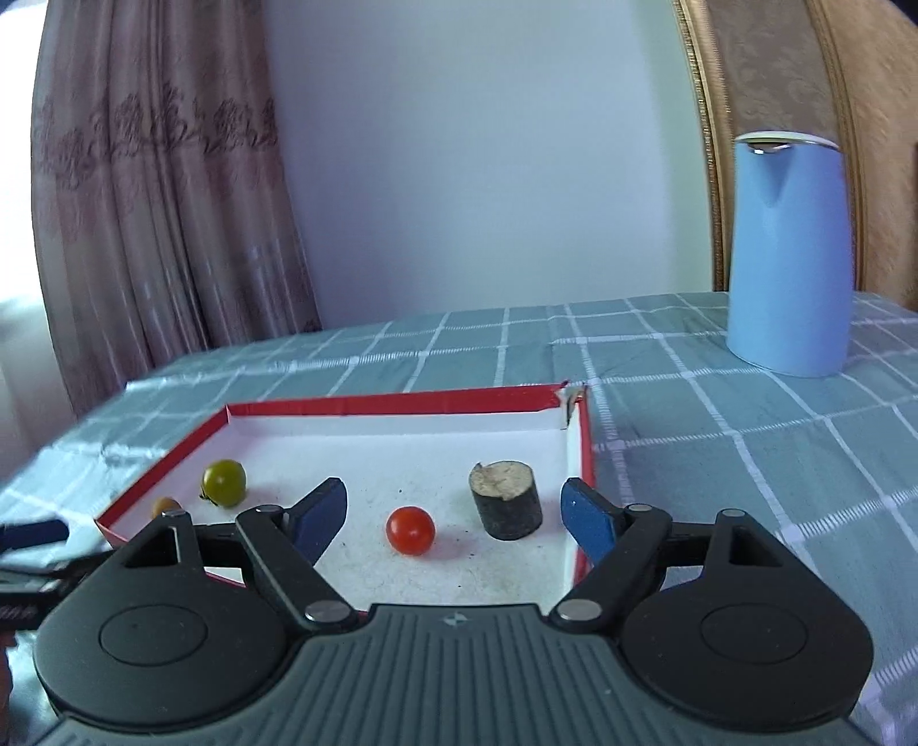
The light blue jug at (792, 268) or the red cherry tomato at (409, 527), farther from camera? the light blue jug
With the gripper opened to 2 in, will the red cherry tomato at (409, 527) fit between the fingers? yes
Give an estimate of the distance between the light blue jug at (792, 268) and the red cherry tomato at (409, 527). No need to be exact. 15 in
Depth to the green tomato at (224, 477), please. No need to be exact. 11 in
